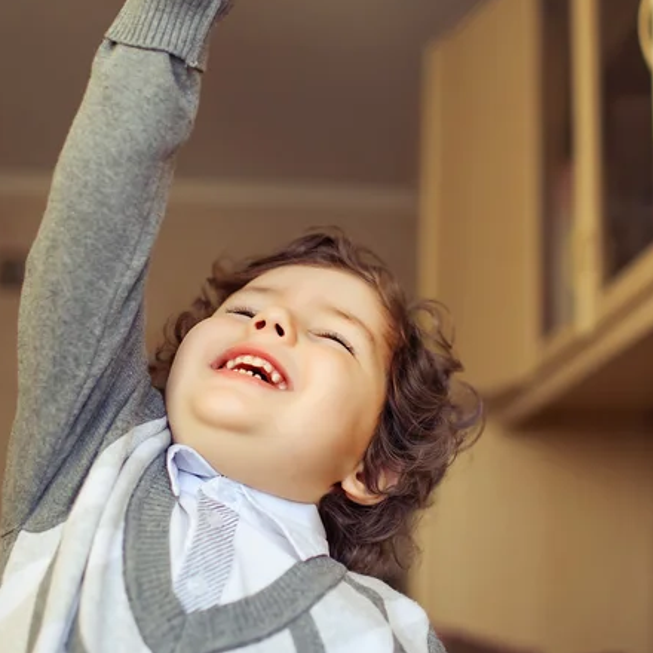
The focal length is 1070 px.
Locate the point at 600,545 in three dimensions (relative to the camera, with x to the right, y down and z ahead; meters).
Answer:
(0.53, 0.42, 2.09)

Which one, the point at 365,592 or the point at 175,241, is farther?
the point at 175,241

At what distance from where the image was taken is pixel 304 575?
2.24 ft

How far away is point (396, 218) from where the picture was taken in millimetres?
3029

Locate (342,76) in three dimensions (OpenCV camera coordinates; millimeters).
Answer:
(34, -551, 2354)

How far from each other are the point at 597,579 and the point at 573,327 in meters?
0.78

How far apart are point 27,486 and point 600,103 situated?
3.47ft

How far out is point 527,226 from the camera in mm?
1756

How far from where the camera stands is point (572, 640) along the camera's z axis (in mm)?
2062

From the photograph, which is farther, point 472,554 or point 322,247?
point 472,554

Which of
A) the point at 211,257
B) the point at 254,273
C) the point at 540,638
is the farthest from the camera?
the point at 211,257

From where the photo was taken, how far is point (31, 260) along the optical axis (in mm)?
685

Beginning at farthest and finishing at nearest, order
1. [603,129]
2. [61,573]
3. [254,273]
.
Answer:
[603,129] > [254,273] > [61,573]

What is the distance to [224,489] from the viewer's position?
2.38 ft

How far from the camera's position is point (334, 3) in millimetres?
2063

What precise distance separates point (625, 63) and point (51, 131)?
5.68 feet

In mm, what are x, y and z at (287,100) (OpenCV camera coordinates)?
(-91, -524, 2470)

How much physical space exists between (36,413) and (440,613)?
1508 mm

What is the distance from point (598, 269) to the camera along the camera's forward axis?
1.44 m

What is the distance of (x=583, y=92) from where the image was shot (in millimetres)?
1533

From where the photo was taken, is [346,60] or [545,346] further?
[346,60]

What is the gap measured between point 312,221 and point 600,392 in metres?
1.43

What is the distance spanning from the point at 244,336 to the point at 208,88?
1.76 m
